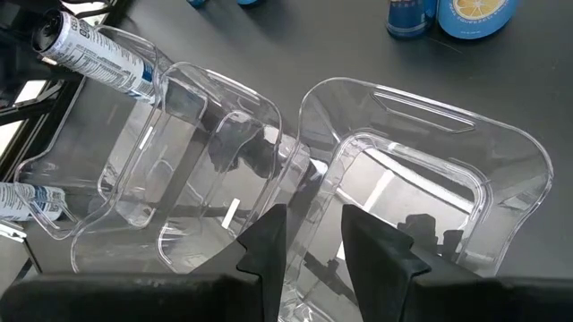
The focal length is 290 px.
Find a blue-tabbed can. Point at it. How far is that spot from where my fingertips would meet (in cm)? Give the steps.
Where the fingertips would meet: at (315, 212), depth ≈ 10.9 cm
Blue-tabbed can: at (413, 26), depth ≈ 29.8 cm
Forward = object depth − fingertip depth = 29.8 − 10.9 = 18.9 cm
Right of the fingertips ≈ 12.0 cm
Down from the fingertips ≈ -16.0 cm
Distance = √(forward² + right² + down²) = √(18.9² + 12.0² + (-16.0)²) = 27.5 cm
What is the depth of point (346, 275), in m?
0.30
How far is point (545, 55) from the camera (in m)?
0.27
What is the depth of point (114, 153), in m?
0.49
